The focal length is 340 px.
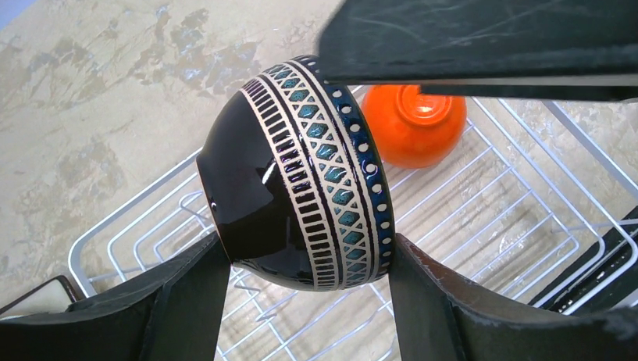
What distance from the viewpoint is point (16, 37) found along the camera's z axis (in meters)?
0.470

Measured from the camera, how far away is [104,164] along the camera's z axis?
16.88 inches

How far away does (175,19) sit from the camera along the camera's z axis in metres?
0.446

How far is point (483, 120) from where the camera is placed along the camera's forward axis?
15.03 inches

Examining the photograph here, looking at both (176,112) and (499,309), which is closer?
(499,309)

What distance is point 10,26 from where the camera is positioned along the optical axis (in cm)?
47.3

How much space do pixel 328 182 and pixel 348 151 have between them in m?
0.012

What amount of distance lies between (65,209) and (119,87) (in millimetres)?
167

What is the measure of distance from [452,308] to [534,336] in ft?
0.088

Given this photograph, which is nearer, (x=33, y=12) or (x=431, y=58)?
(x=431, y=58)

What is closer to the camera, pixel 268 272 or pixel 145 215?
pixel 268 272

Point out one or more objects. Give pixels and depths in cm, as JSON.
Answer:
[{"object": "dish rack", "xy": [523, 196], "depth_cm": 36.4}, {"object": "dark brown bowl", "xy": [297, 173], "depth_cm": 11.3}]

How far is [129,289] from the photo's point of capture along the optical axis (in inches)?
3.35

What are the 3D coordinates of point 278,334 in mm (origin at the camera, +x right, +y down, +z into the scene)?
(-45, 172, 375)

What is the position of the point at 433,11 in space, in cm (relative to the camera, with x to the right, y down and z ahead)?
(2.5, -3.7, 7.3)

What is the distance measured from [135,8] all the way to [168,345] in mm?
505

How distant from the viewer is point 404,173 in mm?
384

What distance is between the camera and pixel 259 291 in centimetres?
38.5
